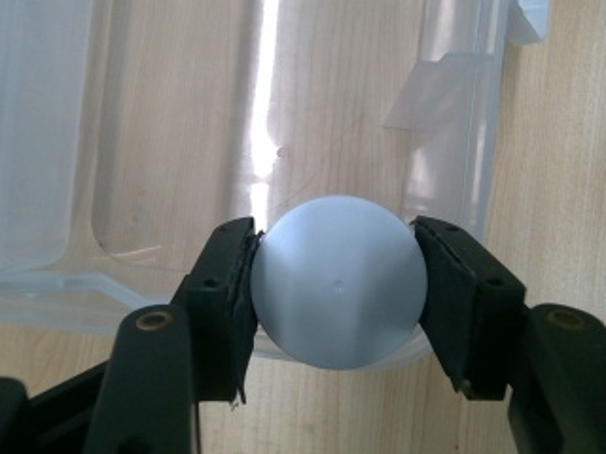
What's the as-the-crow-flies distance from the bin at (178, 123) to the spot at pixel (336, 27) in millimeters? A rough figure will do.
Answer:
around 103 mm
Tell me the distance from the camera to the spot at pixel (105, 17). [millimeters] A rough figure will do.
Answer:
around 234 mm
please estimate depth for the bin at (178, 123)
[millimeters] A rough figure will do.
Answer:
around 232 mm
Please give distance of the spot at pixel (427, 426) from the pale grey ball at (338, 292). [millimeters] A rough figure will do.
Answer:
around 181 mm
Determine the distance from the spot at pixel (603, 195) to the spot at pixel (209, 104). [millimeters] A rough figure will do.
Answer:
around 219 mm
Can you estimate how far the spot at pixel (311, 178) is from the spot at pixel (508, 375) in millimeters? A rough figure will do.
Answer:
around 165 mm
